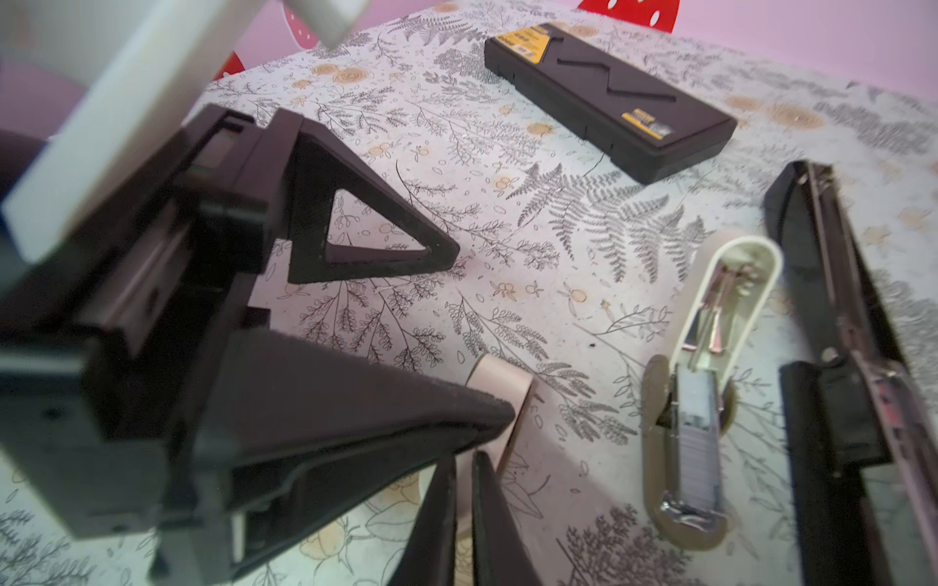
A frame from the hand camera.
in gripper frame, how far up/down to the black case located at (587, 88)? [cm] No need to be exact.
10 centimeters up.
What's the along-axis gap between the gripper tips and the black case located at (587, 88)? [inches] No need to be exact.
10 inches.
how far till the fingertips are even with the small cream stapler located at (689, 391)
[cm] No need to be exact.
4 centimeters.
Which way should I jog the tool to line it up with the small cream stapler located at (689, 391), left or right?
Right.
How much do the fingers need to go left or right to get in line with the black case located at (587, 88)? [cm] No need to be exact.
11 centimeters to the right.
